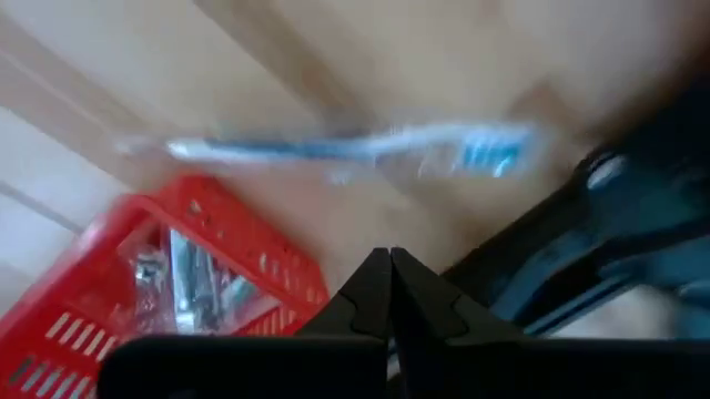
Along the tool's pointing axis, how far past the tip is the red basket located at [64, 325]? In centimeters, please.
Estimated 5.5 cm.
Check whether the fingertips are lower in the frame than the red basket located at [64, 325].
No.
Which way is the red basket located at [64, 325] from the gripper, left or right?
Confirmed: left.
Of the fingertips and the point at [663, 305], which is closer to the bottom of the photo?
The point at [663, 305] is closer to the bottom edge than the fingertips.
